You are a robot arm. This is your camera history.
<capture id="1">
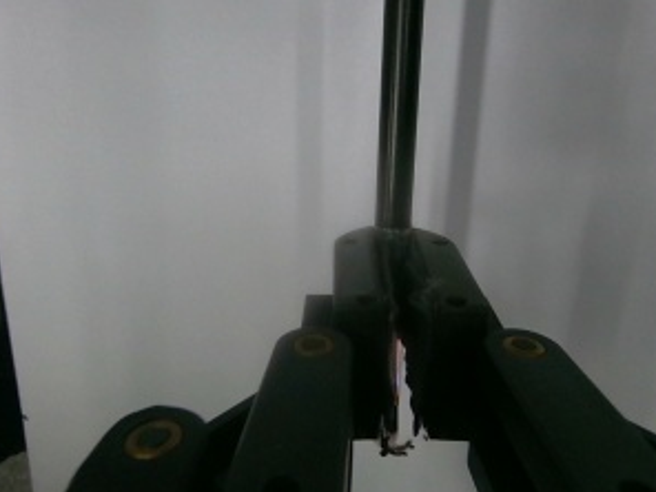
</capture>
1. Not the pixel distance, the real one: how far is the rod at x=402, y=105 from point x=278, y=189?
0.087 meters
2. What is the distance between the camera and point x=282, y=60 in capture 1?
0.154 meters
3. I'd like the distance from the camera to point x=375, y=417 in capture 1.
0.079 meters
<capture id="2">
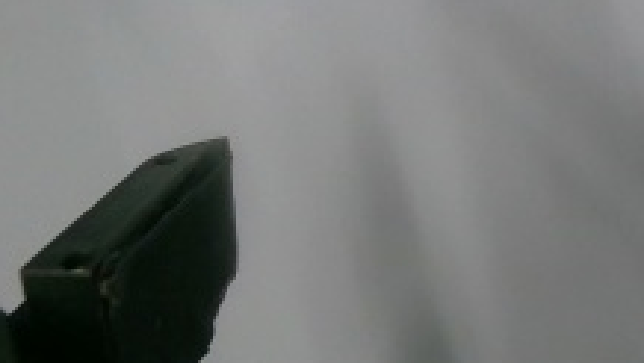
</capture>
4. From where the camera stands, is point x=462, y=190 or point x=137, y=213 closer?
Point x=137, y=213
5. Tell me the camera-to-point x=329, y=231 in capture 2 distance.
0.182 meters
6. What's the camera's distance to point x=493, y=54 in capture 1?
0.145 meters
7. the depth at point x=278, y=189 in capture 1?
0.164 meters
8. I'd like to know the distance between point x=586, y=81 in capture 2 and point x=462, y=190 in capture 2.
0.052 meters
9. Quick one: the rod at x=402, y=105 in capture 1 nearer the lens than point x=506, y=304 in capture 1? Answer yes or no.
Yes
